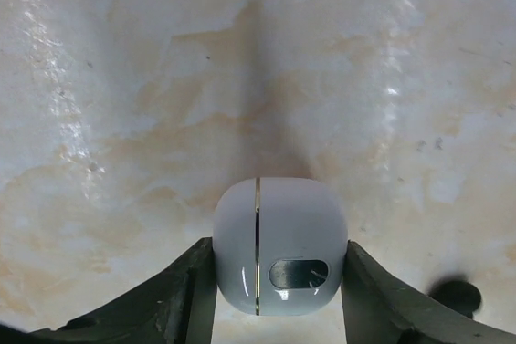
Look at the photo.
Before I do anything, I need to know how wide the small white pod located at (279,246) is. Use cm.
4.2 cm
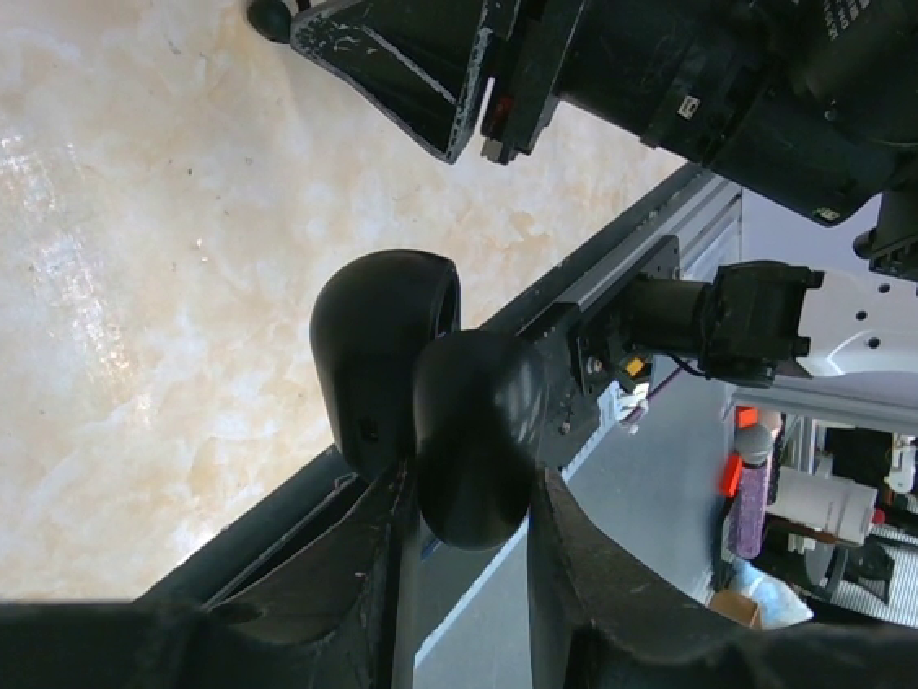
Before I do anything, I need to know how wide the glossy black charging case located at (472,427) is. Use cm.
2.1 cm
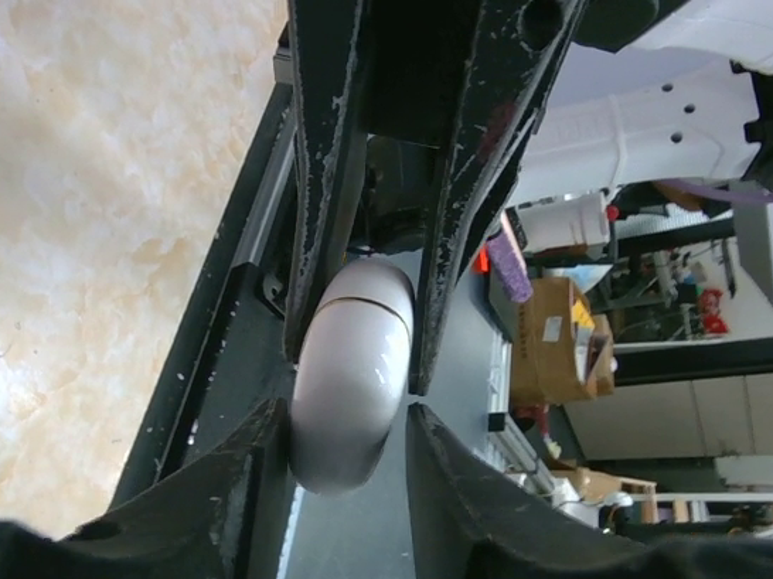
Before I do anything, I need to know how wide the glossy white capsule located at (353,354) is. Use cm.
2.3 cm
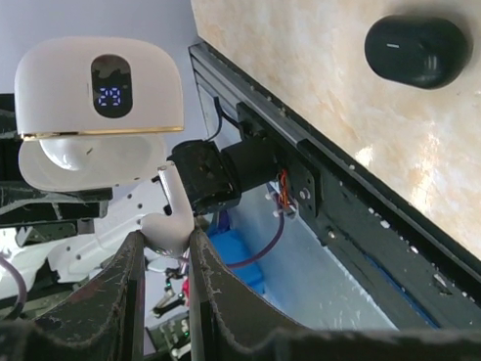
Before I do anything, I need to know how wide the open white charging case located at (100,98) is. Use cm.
5.1 cm
